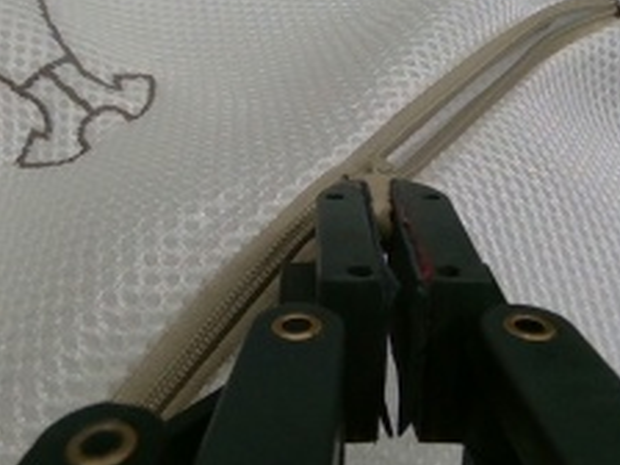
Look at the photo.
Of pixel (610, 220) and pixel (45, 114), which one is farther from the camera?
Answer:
I'd go with pixel (45, 114).
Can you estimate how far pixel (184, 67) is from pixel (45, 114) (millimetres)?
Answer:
Around 49 millimeters.
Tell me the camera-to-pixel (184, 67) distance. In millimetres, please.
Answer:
About 213 millimeters.
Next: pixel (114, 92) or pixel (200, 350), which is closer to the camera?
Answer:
Pixel (200, 350) is the nearer one.
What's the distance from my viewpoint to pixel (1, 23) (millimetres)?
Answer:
The depth is 205 millimeters.
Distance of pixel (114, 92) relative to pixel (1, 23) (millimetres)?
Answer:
Just about 47 millimeters.
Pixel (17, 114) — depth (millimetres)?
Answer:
It's 195 millimeters away.
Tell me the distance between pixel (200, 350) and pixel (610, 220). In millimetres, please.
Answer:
roughly 124 millimeters
